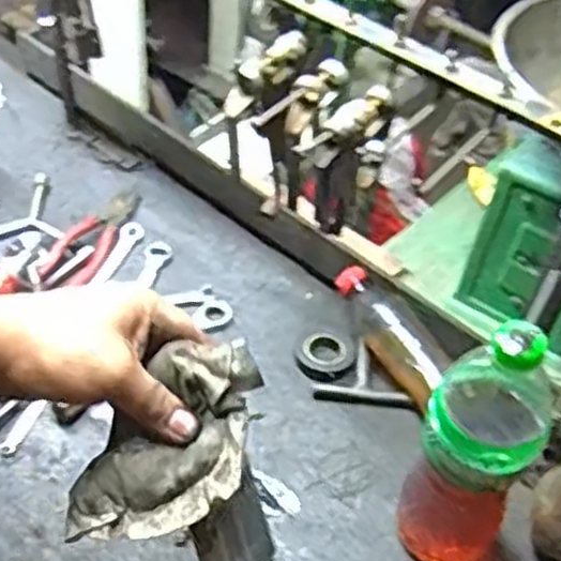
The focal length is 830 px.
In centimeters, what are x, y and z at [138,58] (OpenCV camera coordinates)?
(-21.1, -32.5, 123.1)

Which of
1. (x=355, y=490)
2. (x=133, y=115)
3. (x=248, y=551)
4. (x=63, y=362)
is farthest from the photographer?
(x=133, y=115)

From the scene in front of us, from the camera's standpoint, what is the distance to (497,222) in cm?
87.3

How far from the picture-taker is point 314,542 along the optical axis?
2.358 ft

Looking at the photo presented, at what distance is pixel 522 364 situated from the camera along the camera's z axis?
1.728 ft

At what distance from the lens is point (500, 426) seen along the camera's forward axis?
599 millimetres

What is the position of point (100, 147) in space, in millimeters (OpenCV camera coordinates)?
(-235, -171, 1069)

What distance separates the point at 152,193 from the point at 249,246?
15.0 centimetres

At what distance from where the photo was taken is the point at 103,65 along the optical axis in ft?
4.045

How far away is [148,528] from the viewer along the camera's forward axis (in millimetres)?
463

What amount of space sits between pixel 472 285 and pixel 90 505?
0.574 m

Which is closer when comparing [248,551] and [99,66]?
[248,551]

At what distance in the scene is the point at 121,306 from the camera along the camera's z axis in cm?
48.1

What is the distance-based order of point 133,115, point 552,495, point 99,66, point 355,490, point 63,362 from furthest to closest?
1. point 99,66
2. point 133,115
3. point 355,490
4. point 552,495
5. point 63,362

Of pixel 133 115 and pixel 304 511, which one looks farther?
pixel 133 115

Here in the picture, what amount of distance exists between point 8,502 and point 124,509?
0.310 metres

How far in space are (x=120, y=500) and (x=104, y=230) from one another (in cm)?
53.1

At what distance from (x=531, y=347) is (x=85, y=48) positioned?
1.992ft

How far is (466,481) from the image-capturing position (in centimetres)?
60.1

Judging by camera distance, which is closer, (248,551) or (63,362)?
(63,362)

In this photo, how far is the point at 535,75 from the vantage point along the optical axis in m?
0.832

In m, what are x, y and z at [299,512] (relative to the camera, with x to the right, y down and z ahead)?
(0.016, 0.208, 0.738)

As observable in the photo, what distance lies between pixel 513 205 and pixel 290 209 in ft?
0.733
